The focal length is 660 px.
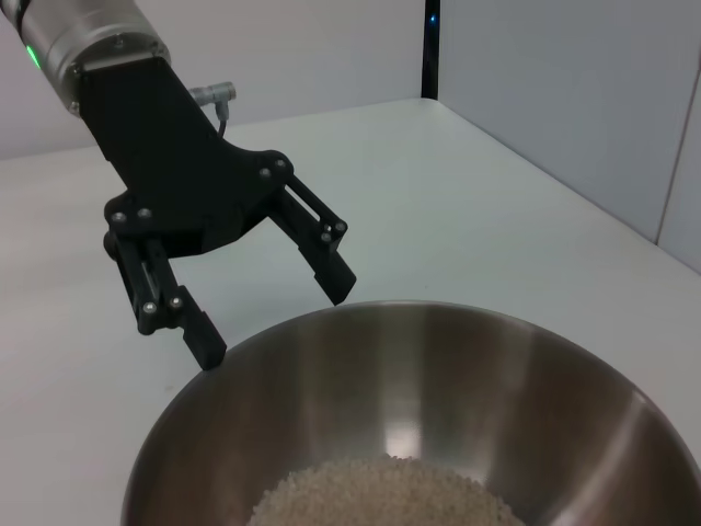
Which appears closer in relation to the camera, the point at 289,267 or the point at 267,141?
the point at 289,267

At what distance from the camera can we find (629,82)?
556 millimetres

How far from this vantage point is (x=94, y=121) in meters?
0.297

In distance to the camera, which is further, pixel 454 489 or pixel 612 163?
pixel 612 163

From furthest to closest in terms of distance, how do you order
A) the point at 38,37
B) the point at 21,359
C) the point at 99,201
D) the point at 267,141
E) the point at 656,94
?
1. the point at 267,141
2. the point at 99,201
3. the point at 656,94
4. the point at 21,359
5. the point at 38,37

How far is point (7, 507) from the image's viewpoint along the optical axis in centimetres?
35.0

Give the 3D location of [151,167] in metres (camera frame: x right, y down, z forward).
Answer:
(-0.090, -0.043, 0.292)

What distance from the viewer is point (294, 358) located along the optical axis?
0.346m

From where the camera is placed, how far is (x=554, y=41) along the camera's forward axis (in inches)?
24.99

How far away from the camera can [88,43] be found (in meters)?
0.299

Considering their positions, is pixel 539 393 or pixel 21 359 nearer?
pixel 539 393

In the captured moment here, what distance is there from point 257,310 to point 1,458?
18.7 centimetres

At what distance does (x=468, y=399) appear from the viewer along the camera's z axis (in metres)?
0.351

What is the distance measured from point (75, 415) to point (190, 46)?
0.479 m

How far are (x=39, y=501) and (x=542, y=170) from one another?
54.8 cm

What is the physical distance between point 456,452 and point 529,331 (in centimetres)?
7.4

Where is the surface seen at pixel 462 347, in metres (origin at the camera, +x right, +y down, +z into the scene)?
(0.056, 0.045, 0.354)

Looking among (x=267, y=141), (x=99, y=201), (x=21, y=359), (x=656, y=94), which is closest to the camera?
(x=21, y=359)

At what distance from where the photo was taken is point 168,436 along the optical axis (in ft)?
0.938

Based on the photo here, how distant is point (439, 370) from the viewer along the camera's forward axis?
35.7 centimetres

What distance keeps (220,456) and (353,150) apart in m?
0.493

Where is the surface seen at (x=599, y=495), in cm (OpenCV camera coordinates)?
(10.8, 10.3, 29.9)

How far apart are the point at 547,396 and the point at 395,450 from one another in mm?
83
